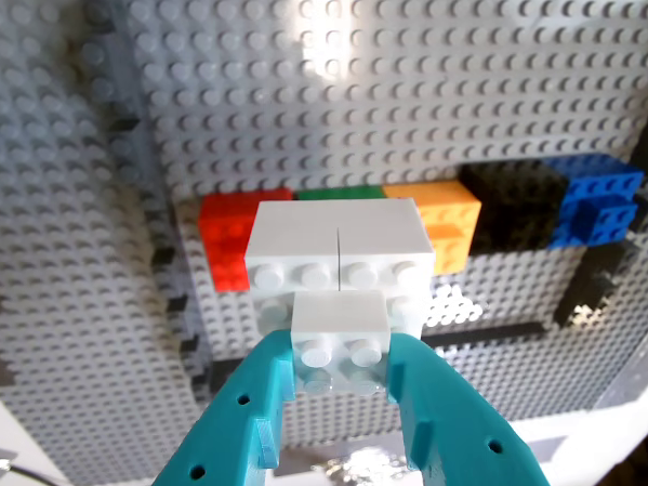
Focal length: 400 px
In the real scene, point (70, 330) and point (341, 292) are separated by 5.2 in, point to point.
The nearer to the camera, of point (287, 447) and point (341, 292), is point (341, 292).
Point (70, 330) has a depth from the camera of 6.8 in.
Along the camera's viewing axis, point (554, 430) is 13.2 in out.
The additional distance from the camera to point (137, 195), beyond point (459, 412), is 2.3 in.
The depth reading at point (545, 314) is 8.9 in.
